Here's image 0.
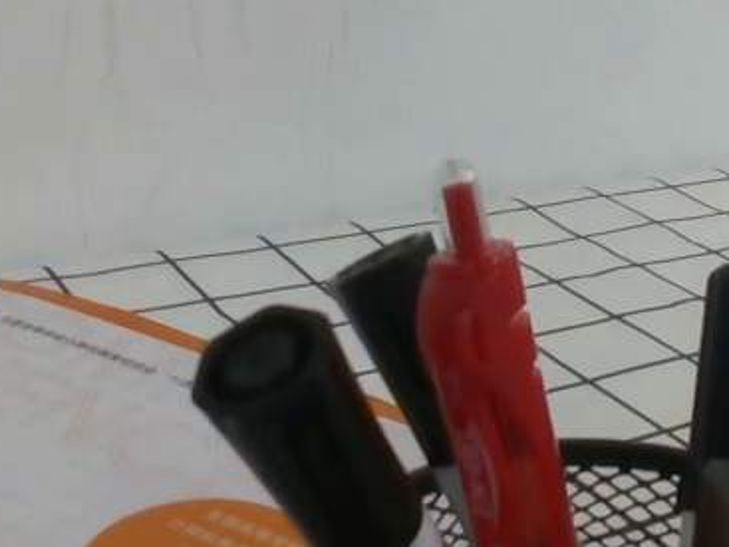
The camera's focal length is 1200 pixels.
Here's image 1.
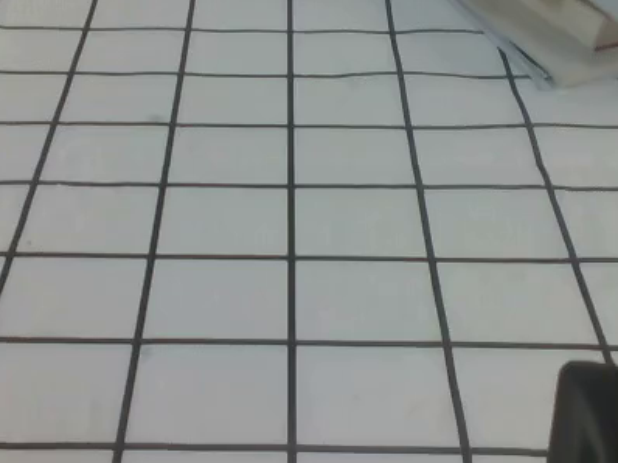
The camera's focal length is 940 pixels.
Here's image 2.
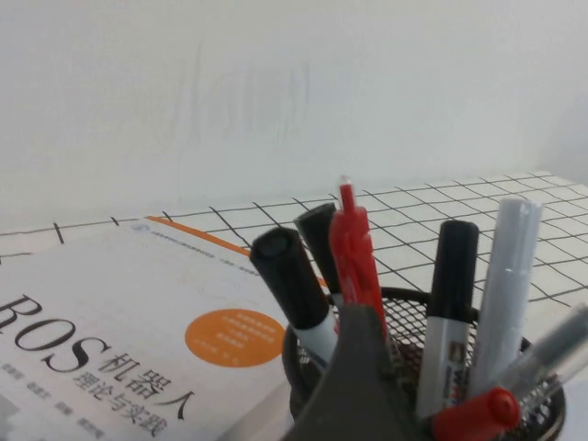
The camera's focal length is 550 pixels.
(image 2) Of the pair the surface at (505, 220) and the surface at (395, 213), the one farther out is the surface at (395, 213).
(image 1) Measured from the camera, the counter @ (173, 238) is 33.2 cm away.
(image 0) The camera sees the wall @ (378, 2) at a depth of 54.7 cm.
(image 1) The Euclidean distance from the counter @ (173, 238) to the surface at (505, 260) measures 11.6 cm.
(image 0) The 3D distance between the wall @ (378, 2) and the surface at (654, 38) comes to 17.5 cm.
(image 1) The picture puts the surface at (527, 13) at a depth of 44.5 cm.
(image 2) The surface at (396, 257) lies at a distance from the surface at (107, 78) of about 29.2 cm.
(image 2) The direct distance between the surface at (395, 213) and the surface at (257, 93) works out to 19.2 cm.
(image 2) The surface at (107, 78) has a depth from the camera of 47.4 cm.
